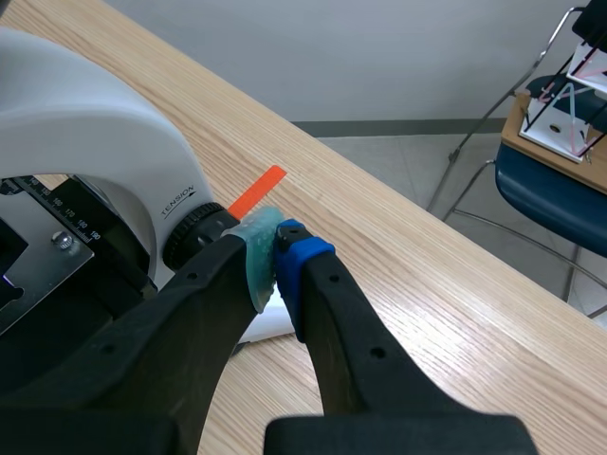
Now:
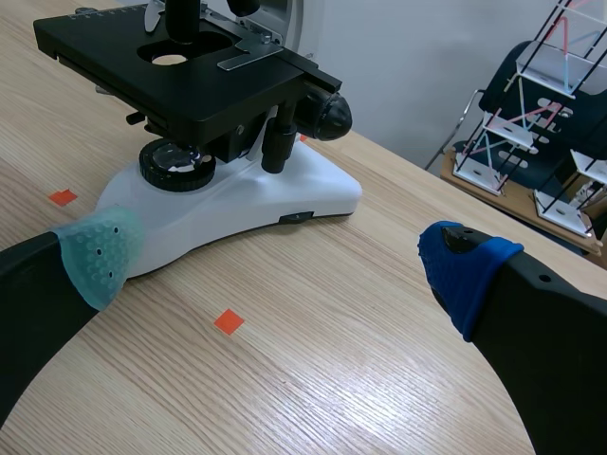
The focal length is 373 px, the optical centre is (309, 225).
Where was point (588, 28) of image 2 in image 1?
out of view
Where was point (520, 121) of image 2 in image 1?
out of view
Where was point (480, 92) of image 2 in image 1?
[577, 11]
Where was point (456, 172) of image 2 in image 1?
[524, 131]
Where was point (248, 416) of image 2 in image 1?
out of view
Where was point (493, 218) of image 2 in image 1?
[523, 297]
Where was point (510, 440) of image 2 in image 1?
out of view
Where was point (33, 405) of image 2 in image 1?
out of view
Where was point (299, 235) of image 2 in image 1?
[232, 363]
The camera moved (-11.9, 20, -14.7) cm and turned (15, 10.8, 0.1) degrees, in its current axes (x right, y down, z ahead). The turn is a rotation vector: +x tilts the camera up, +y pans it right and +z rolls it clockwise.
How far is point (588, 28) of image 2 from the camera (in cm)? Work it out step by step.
Match in image 1: out of view, so can't triangulate
Depth by eye ≈ 101.5 cm
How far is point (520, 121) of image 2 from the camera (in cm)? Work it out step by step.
Match in image 1: out of view, so can't triangulate
Depth by eye ≈ 120.2 cm
